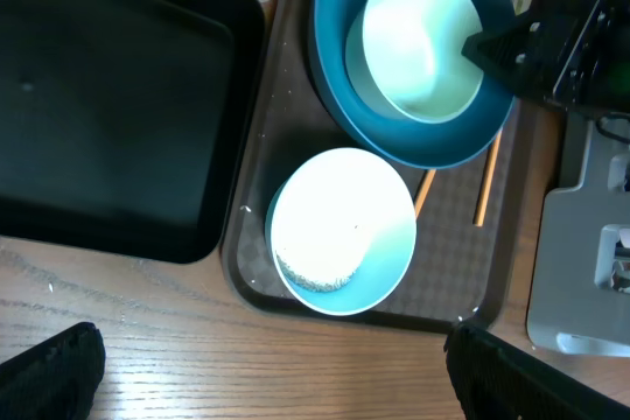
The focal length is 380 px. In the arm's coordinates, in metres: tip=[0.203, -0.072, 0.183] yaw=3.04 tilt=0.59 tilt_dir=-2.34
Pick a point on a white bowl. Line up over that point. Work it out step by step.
White bowl: at (415, 81)
Spot straight below the gripper: (171, 257)
Offset right in the image ≈ 0.205 m
Offset up in the image ≈ 0.148 m
Image right, in the arm's axes = (cos(yaw), sin(yaw)) = (cos(3.04), sin(3.04)) = (-0.995, 0.101)
Image up, in the arm's axes = (-sin(yaw), cos(yaw)) = (-0.101, -0.995)
Move = offset right * image right + offset up * image up = 0.205 * (-0.995, 0.101) + 0.148 * (-0.101, -0.995) = (-0.219, -0.127) m
Goal = tip + move = (0.203, -0.072) + (-0.219, -0.127) = (-0.016, -0.199) m
Length of the move = sqrt((-0.219)^2 + (-0.127)^2) = 0.253 m
Lined up already (within 0.02 m)? 0.253 >= 0.02, so no
